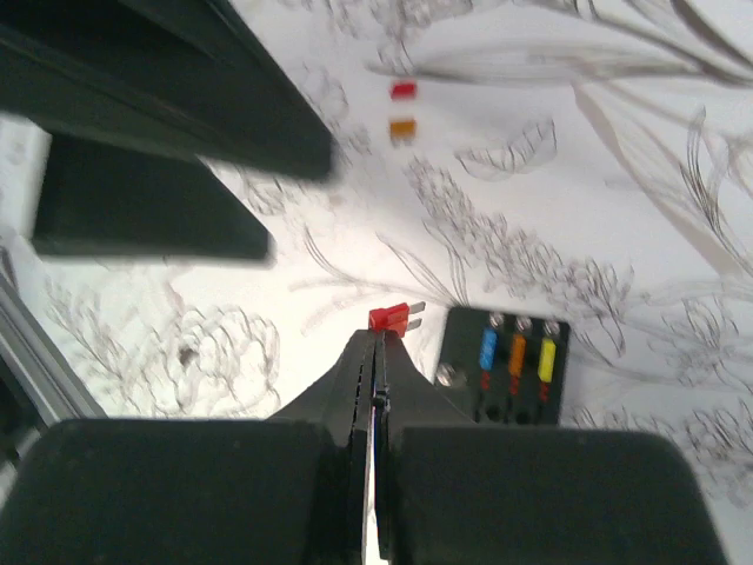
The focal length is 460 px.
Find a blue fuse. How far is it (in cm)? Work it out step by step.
Location: (490, 336)
Edges: (484, 370), (491, 328)
Size in pixels = √((491 - 484)² + (370 - 328)²) = 43 px
True size ≈ 2.3 cm
Distance from the camera = focal length · true size / size in pixels = 460 · 2.3 / 43 = 24.6 cm
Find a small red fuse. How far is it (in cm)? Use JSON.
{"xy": [382, 318], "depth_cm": 14.4}
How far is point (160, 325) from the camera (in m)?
0.350
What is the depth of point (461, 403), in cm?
25.6
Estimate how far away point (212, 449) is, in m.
0.033
